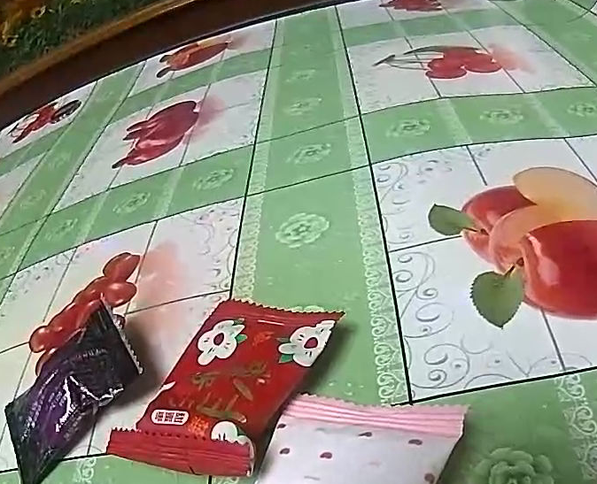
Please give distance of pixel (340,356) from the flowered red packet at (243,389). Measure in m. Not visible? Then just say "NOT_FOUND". Approximately 0.036 metres.
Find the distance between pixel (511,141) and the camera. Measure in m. Approximately 0.244 metres.
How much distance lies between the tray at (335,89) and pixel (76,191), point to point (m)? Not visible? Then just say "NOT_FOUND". NOT_FOUND
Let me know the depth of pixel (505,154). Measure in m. Approximately 0.235 metres.
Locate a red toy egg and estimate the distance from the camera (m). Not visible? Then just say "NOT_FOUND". NOT_FOUND
